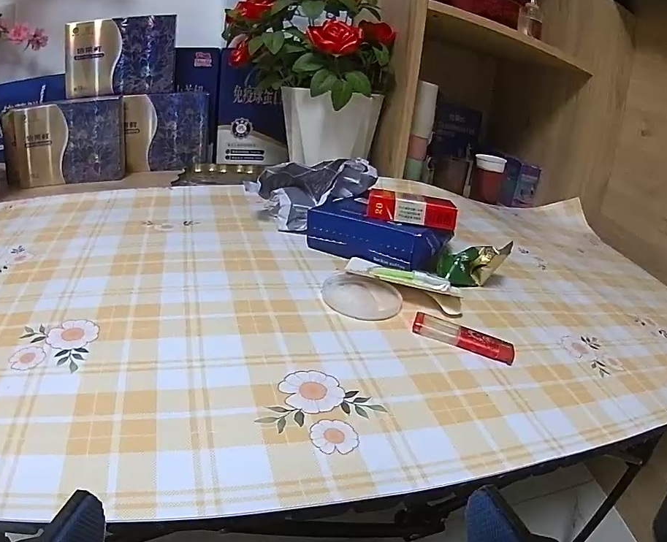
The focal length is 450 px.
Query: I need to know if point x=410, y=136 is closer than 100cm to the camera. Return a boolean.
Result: True
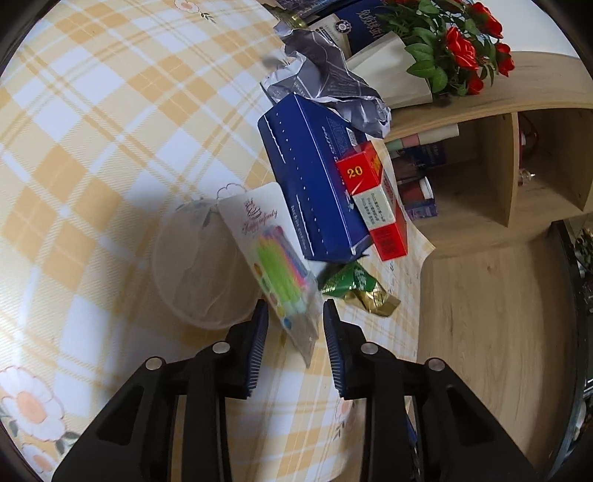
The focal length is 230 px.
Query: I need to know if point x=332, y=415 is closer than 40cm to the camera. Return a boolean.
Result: True
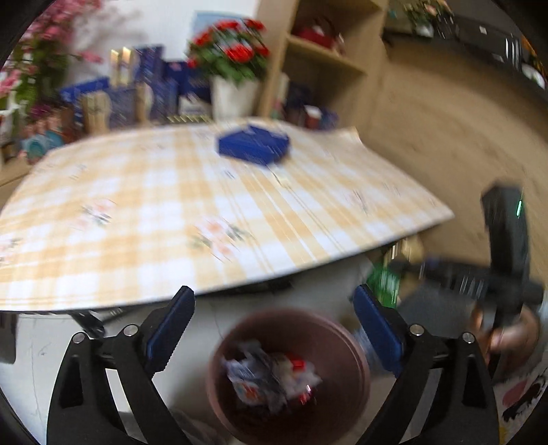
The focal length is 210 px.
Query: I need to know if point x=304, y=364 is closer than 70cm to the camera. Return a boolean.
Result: True
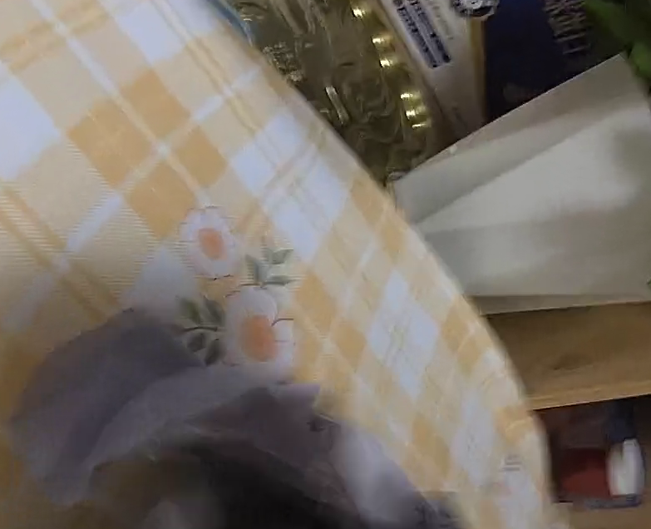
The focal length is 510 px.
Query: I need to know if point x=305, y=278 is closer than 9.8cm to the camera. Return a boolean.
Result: False
